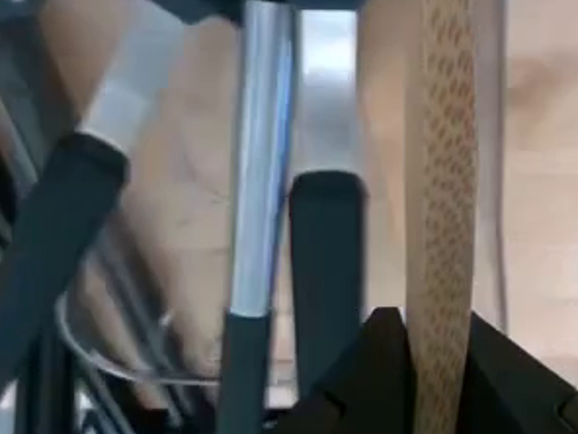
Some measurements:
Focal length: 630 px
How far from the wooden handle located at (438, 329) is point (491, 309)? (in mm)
283 millimeters
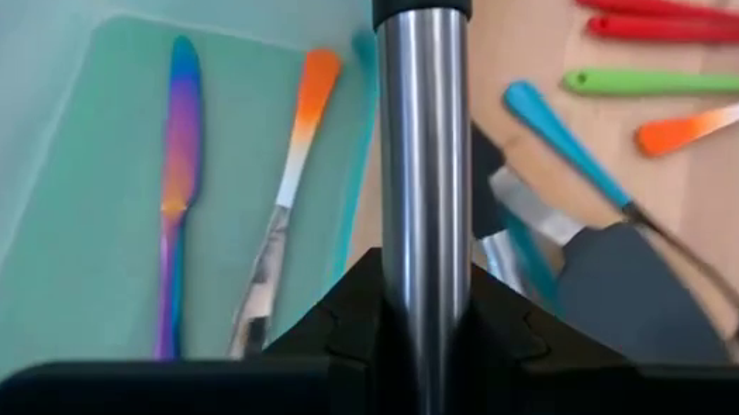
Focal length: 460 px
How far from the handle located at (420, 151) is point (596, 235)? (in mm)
196 millimeters
